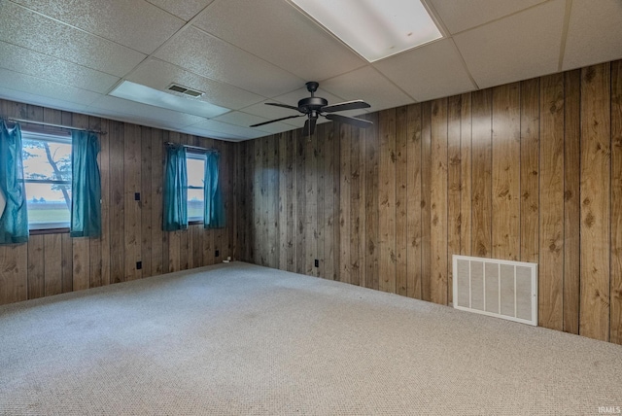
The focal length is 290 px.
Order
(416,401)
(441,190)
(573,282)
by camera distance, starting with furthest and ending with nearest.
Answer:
1. (441,190)
2. (573,282)
3. (416,401)

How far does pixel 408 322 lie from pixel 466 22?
8.55 ft

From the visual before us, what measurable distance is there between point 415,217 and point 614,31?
227 cm

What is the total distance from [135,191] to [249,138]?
2189 millimetres

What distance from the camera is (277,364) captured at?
2.16 meters

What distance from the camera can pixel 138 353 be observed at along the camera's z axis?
7.58 ft

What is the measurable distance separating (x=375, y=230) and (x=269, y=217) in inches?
85.1

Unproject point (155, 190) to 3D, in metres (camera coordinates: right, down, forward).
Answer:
(-2.61, -0.30, 4.82)

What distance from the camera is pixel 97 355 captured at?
2279mm

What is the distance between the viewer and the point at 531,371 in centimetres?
205

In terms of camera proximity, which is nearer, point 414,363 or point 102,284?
point 414,363

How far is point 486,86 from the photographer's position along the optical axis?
306cm

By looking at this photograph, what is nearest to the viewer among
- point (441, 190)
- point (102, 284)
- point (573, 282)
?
point (573, 282)

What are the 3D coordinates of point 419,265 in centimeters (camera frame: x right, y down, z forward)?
(136, 73, 362)

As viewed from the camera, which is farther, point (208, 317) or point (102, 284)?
point (102, 284)

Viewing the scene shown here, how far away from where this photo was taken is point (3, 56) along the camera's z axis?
2389mm

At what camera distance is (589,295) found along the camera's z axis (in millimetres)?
2617

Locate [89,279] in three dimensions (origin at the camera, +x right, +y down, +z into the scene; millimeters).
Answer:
(-3167, 1023, 4133)

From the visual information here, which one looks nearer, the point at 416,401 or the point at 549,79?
the point at 416,401

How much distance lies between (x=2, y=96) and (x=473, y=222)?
5.59 m

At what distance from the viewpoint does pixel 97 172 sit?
413cm

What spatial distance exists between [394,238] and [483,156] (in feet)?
4.65

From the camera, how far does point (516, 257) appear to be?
2.97 meters
